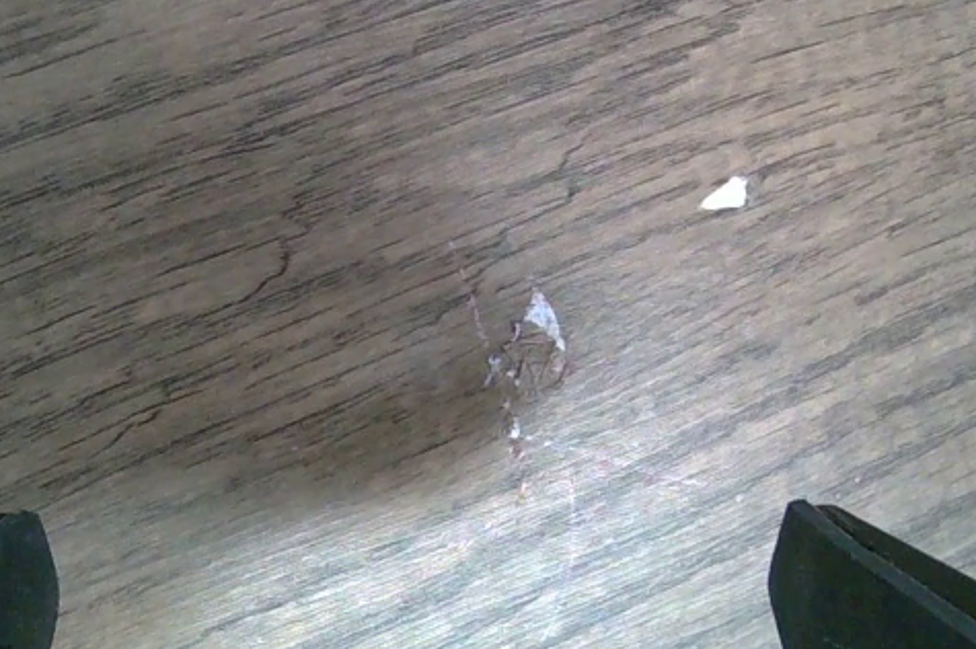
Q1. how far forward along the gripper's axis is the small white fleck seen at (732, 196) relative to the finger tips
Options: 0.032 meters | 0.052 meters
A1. 0.052 meters

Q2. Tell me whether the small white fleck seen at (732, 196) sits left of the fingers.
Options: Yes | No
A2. No

